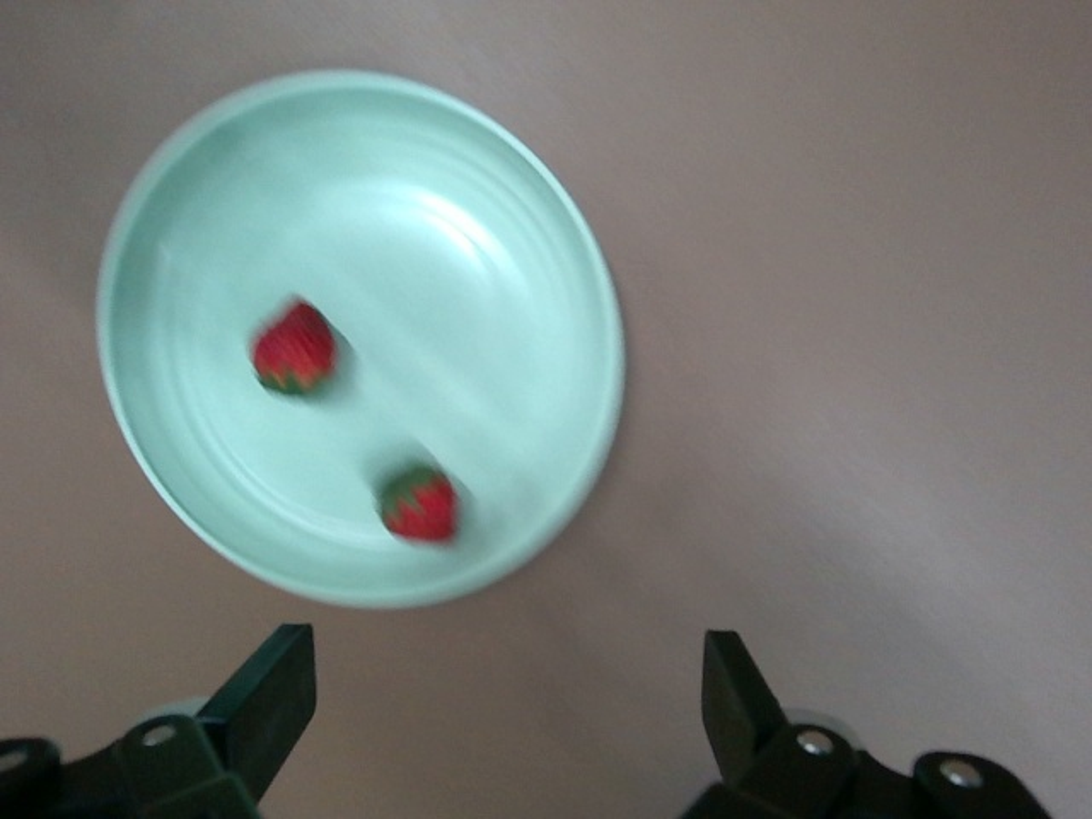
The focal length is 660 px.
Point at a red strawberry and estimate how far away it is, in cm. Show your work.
Pixel: (294, 348)
Opposite edges: (261, 382), (326, 324)
Size in pixels = sqrt((326 - 261)^2 + (382 - 324)^2) = 87 px
Real size: about 3.4 cm
Distance = focal length * real size / size in pixels = 660 * 3.4 / 87 = 25.8 cm
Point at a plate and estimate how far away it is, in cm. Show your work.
Pixel: (362, 195)
Opposite edges: (165, 143), (555, 534)
Size in pixels = sqrt((555 - 165)^2 + (534 - 143)^2) = 552 px
Real size: about 20.5 cm
Distance = focal length * real size / size in pixels = 660 * 20.5 / 552 = 24.5 cm
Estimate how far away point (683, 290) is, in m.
0.265
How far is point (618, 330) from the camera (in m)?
0.247
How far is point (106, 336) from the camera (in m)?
0.252
